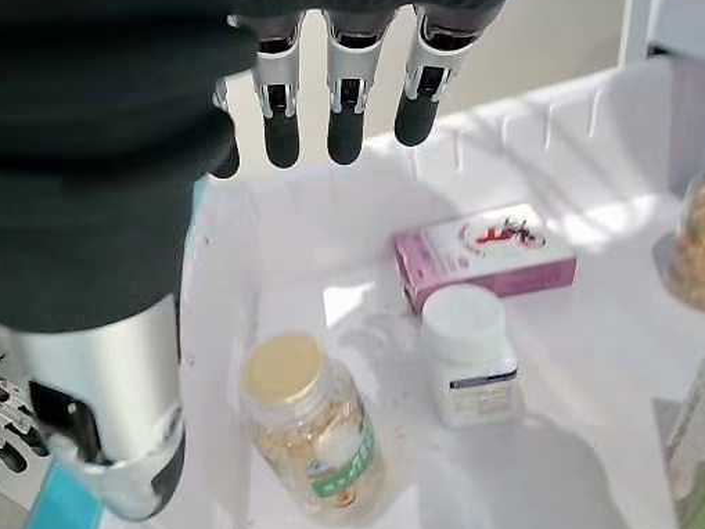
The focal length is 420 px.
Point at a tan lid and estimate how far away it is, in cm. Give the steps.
Pixel: (283, 369)
Edges: (244, 388), (320, 351)
Apparent size = √((320 - 244)² + (388 - 351)²) = 85 px
Actual size ≈ 3.4 cm
Depth = focal length · actual size / apparent size = 420 · 3.4 / 85 = 16.8 cm
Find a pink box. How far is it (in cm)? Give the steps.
Pixel: (502, 251)
Edges: (400, 272), (564, 241)
Apparent size = √((564 - 400)² + (272 - 241)²) = 167 px
Actual size ≈ 11.1 cm
Depth = focal length · actual size / apparent size = 420 · 11.1 / 167 = 27.9 cm
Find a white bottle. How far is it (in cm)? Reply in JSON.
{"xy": [468, 352], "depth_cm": 19.5}
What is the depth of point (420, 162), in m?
0.319
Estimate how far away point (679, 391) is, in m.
0.217
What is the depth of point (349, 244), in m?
0.340
